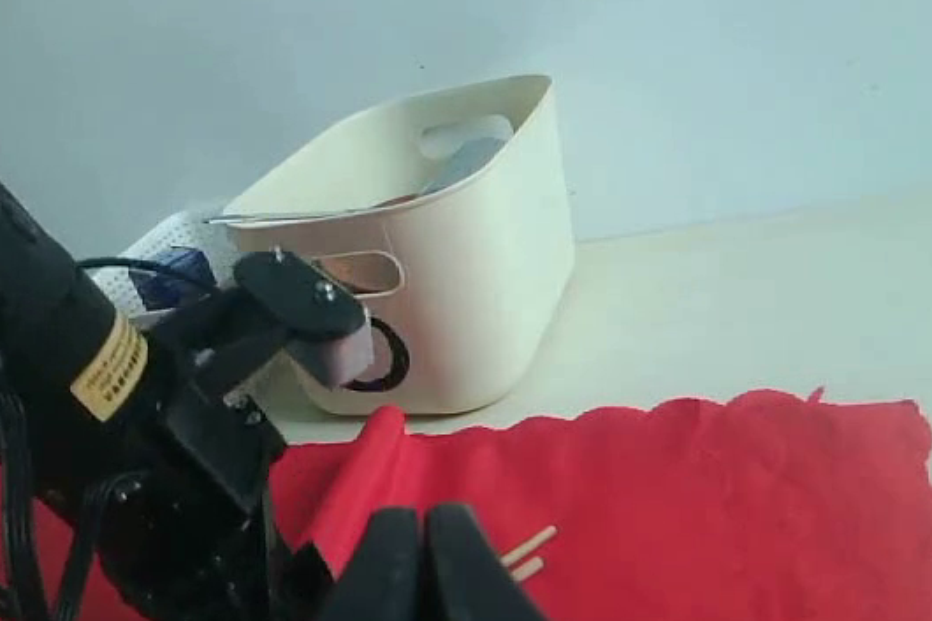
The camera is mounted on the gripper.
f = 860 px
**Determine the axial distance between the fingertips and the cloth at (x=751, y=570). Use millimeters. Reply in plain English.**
Along where the gripper points, the separation between its tips and the cloth at (x=751, y=570) is 197 millimeters.

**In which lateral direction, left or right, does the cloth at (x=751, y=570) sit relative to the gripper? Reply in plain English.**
Relative to the gripper, the cloth at (x=751, y=570) is on the right.

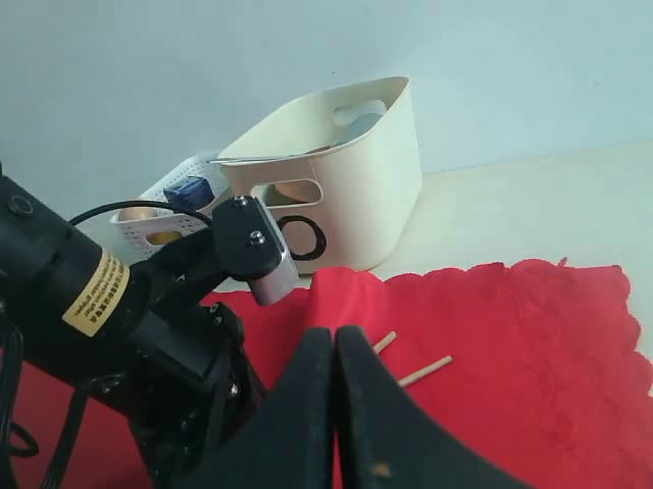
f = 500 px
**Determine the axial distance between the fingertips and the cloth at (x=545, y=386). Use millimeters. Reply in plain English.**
Along where the gripper points, the separation between its tips and the cloth at (x=545, y=386) is 175 millimeters.

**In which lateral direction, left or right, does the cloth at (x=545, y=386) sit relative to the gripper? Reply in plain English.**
Relative to the gripper, the cloth at (x=545, y=386) is on the right.

